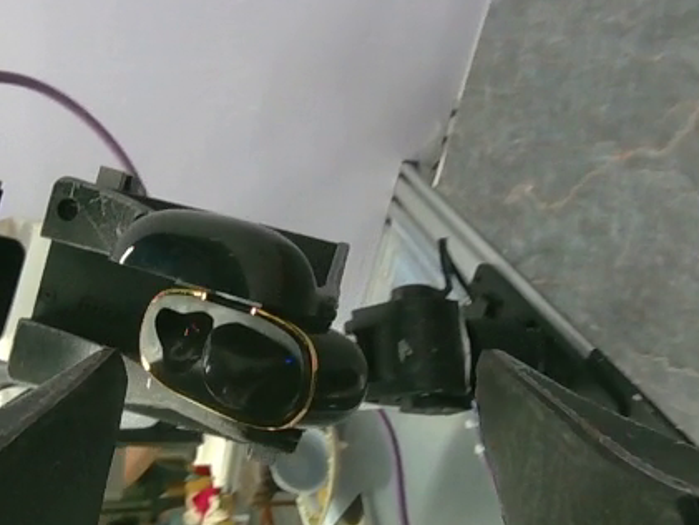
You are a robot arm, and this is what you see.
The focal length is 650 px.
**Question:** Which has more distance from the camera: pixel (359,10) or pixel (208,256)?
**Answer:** pixel (359,10)

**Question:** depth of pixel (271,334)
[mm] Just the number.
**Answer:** 124

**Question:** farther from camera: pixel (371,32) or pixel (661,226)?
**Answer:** pixel (371,32)

